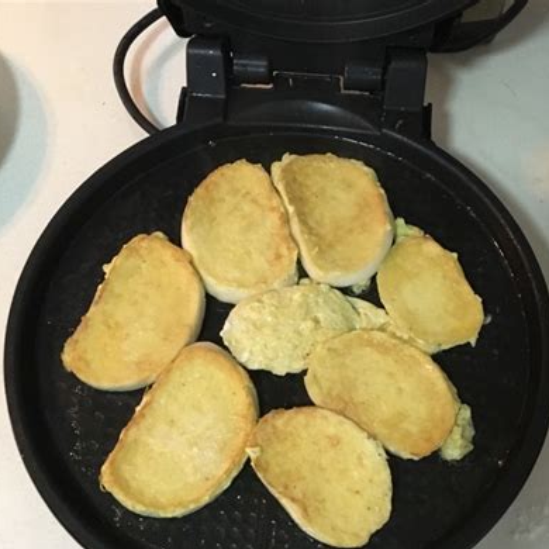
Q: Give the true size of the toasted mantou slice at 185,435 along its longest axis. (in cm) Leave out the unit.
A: 10.0
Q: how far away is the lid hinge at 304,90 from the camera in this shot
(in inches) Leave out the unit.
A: 31.3
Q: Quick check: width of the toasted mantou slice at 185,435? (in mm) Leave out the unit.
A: 65
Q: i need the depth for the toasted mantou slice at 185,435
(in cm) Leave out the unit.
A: 73.6
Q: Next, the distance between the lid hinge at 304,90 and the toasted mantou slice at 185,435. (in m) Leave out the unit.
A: 0.220
